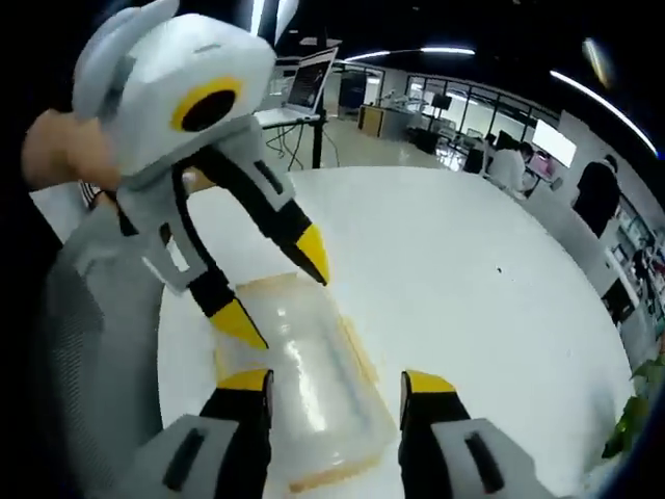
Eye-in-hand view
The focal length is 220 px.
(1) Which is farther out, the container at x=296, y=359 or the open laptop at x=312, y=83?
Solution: I'd go with the open laptop.
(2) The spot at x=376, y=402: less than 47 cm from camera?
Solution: Yes.
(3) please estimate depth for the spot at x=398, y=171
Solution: I'd say 65.9 cm.
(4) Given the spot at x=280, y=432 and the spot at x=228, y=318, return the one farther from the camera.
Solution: It's the spot at x=280, y=432.
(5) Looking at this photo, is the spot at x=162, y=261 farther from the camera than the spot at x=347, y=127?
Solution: No.
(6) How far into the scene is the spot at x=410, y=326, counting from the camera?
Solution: Roughly 26.1 cm.
